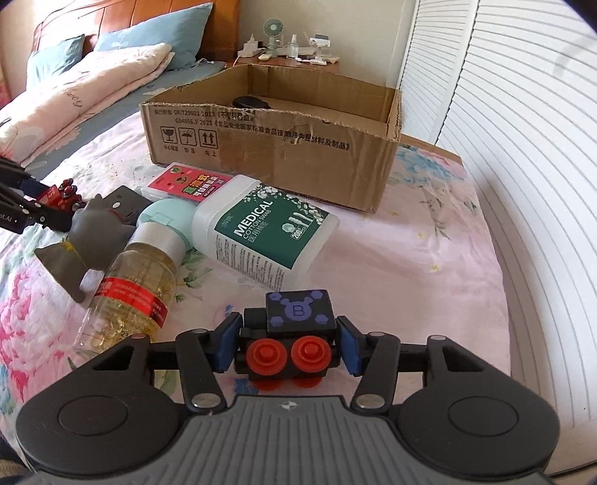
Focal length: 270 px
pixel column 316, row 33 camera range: 108 centimetres
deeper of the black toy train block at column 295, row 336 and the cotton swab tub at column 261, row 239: the cotton swab tub
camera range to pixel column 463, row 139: 51 centimetres
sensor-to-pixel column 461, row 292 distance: 19 centimetres
